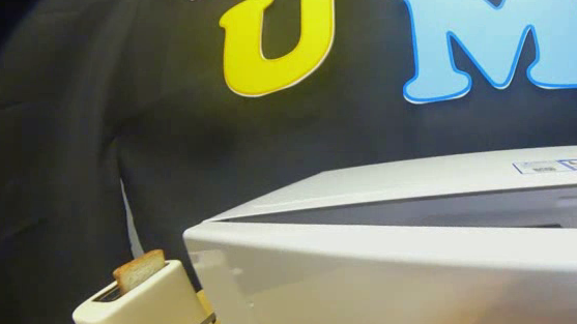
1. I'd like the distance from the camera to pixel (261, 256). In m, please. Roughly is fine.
Around 0.18 m.
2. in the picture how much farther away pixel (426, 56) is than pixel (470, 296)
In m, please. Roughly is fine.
That's about 0.40 m.
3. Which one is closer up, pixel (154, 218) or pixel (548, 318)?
Should be pixel (548, 318).
